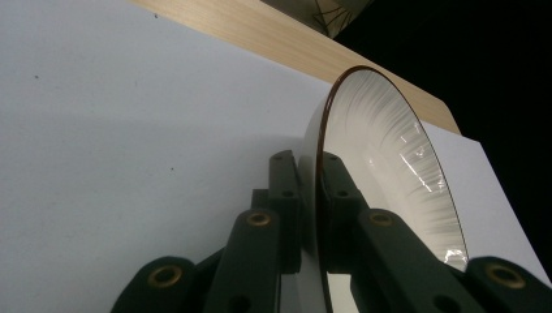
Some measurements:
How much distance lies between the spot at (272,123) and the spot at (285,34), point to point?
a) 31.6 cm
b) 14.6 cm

b

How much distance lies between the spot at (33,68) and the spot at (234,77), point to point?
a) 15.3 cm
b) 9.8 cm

b

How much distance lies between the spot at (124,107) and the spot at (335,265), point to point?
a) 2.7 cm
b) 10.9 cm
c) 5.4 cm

b

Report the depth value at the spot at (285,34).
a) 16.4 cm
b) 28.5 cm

b

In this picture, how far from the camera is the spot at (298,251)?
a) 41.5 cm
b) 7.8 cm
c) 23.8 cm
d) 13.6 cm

b

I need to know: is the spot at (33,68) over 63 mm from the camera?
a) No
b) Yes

b

